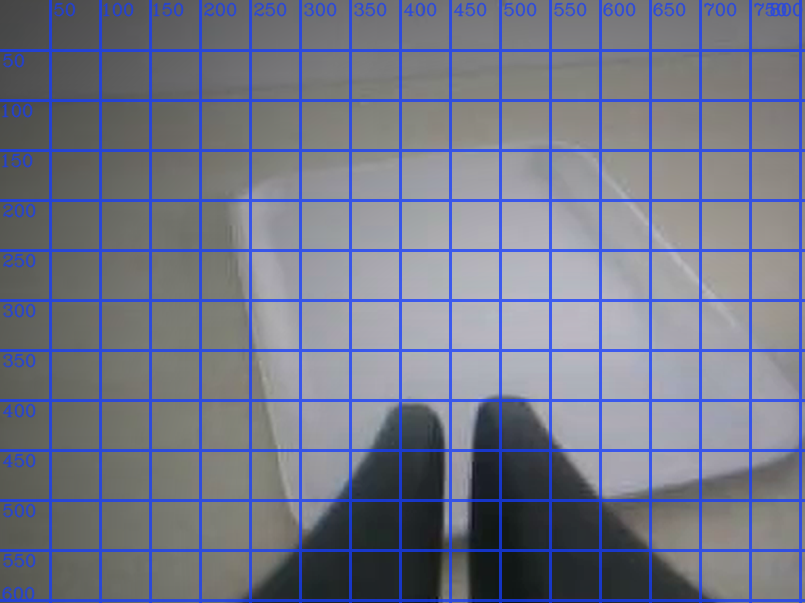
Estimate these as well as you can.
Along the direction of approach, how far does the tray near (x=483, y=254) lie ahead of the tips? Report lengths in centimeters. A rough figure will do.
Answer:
37 cm
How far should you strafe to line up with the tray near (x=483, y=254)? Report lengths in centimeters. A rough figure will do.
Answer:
right 1 cm
